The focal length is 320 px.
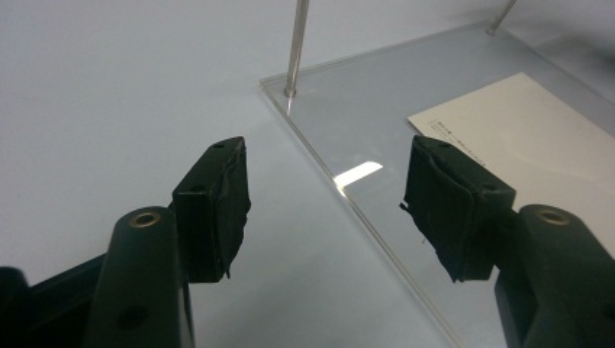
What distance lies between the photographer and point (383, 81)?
22.9 cm

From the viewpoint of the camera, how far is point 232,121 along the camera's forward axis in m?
0.186

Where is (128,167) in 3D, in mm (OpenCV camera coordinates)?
(-90, -3, 157)

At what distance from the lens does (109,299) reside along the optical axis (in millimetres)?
52

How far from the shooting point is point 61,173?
0.150 meters

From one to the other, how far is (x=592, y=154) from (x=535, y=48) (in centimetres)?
13.7

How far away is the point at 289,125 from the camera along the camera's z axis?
0.624ft

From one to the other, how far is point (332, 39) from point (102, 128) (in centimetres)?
17.7

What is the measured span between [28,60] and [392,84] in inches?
9.27

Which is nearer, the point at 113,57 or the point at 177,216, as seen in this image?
the point at 177,216

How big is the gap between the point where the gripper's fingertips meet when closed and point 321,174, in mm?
64

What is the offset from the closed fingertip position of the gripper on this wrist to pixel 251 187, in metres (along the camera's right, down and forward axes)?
(-0.033, 0.012, 0.052)

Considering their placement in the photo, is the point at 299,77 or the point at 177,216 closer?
the point at 177,216

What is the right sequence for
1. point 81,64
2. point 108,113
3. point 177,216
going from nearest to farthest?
point 177,216
point 108,113
point 81,64

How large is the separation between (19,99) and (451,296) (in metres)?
0.246

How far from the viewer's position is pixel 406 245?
0.153 meters

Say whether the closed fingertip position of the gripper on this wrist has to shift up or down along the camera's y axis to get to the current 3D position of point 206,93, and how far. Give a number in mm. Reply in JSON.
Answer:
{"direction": "up", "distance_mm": 46}

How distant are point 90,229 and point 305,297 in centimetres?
9.8

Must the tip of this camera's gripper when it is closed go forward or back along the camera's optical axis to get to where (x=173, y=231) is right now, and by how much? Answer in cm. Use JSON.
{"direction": "back", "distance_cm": 3.9}

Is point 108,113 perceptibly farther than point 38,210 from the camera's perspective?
Yes

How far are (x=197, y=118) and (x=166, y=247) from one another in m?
0.132

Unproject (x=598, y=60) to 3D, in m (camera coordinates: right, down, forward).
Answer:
(0.282, -0.111, 0.304)

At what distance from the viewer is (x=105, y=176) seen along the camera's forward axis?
152mm

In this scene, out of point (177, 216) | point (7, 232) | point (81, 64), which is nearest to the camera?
point (177, 216)

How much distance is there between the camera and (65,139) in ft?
0.529

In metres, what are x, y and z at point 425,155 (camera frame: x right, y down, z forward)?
(0.035, -0.006, 0.094)

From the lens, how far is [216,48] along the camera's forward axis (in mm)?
225
